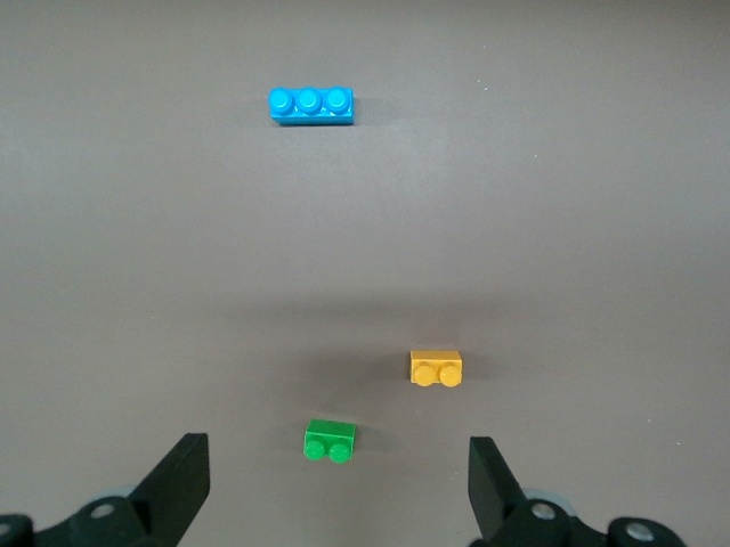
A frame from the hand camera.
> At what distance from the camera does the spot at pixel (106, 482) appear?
It's 0.630m away.
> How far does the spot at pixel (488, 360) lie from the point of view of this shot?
Close to 0.583m.
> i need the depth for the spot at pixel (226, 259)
Approximately 0.571m.
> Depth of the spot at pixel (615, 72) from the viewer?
It's about 0.521m away.
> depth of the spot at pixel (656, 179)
Looks like 0.539m.
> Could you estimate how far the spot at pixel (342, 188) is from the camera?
Depth: 0.553m.
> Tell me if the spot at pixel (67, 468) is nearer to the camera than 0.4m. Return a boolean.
False
